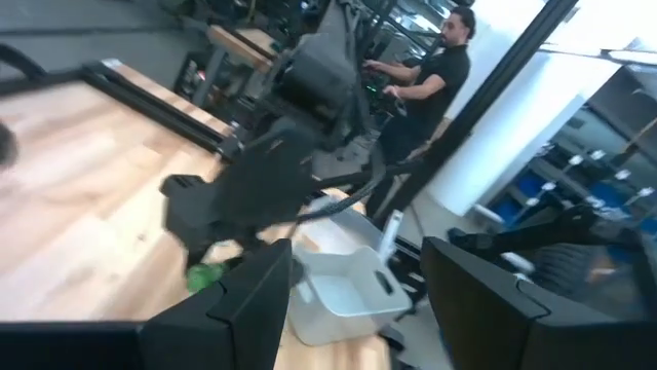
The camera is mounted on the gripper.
Input: please estimate depth for the spot at pixel (512, 201)
Output: 4.42 metres.
Input: Tell me the distance between the spot at pixel (161, 241) and the spot at pixel (216, 161).
Output: 0.29 metres.
Input: How long would a straight line from the spot at pixel (49, 65) to the spot at pixel (512, 201) be?
Output: 4.94 metres.
Input: Depth reading at the spot at pixel (204, 284)?
Output: 0.36 metres.
Input: How far from the camera would you say the spot at pixel (572, 257) is?
Output: 1.84 metres.
Input: What is the distance between the camera and the spot at pixel (161, 241)?
Output: 0.47 metres.
Input: Distance of the spot at pixel (49, 65) from camera < 0.9 metres?
Output: No.
